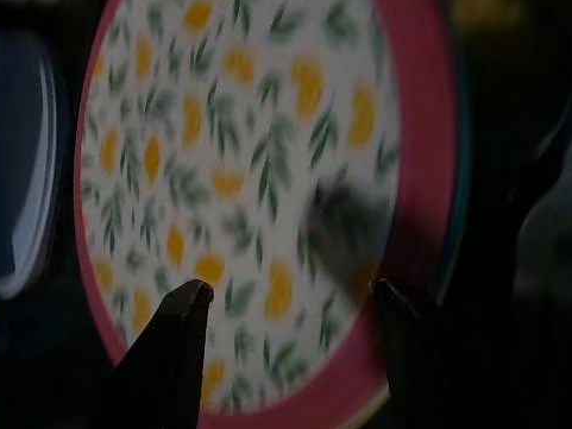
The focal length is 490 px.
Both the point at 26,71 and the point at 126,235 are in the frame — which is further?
the point at 26,71

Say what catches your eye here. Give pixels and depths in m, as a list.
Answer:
- pink-rimmed plate [242,159]: 0.167 m

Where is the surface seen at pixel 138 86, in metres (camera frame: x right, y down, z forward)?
(-0.066, -0.058, 0.212)

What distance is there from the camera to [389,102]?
4.73 inches

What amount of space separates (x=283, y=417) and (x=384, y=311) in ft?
0.207

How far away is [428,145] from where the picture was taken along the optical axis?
0.113 metres

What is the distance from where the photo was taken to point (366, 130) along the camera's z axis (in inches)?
4.97

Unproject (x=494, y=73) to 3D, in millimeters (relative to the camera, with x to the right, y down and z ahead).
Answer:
(51, -35, 119)

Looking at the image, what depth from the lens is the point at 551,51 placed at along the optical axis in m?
0.112

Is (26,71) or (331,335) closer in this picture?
(331,335)

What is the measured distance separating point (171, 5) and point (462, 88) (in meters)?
0.133

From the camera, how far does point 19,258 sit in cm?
37.7

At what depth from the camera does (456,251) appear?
0.114 m

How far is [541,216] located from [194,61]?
13.2 centimetres

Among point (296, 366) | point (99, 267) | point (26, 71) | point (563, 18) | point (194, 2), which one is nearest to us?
point (563, 18)

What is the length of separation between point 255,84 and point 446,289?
0.091m

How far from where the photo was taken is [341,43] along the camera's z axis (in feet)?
0.433

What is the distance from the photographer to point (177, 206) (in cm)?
19.3
